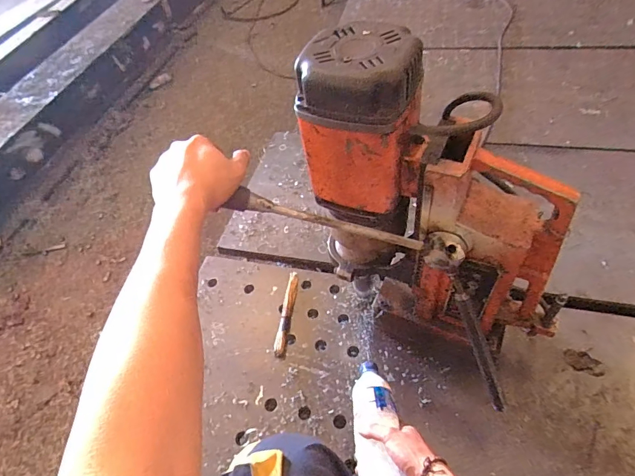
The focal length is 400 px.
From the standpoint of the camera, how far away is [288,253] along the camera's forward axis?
3.258 feet

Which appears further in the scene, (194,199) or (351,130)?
(351,130)

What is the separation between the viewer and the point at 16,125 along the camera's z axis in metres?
2.086

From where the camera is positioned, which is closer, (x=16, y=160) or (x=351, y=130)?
(x=351, y=130)

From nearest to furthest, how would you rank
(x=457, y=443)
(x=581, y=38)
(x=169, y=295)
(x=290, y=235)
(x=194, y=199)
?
(x=169, y=295) < (x=194, y=199) < (x=457, y=443) < (x=290, y=235) < (x=581, y=38)

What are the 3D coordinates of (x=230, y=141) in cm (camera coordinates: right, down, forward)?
(-50.6, -55.9, 229.8)

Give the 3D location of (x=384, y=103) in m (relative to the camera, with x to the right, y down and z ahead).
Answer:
(0.072, -0.144, 0.424)

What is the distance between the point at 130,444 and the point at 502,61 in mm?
1426

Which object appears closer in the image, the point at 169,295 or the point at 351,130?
the point at 169,295

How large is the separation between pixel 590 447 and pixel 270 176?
37.09 inches

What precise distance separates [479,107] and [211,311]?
945 mm

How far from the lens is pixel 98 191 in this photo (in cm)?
225.5

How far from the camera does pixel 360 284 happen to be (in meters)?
0.822

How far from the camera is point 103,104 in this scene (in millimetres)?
2528

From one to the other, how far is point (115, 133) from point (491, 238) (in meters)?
2.552

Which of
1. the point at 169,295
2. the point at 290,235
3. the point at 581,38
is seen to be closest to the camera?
the point at 169,295

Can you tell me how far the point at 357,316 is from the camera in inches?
34.07

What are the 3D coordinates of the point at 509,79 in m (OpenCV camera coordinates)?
(0.594, -0.491, 1.227)

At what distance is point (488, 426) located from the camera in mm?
701

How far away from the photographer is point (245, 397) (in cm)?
79.2

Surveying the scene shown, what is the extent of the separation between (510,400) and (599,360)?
18.9 cm

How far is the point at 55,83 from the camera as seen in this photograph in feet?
7.489

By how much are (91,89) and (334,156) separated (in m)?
2.542
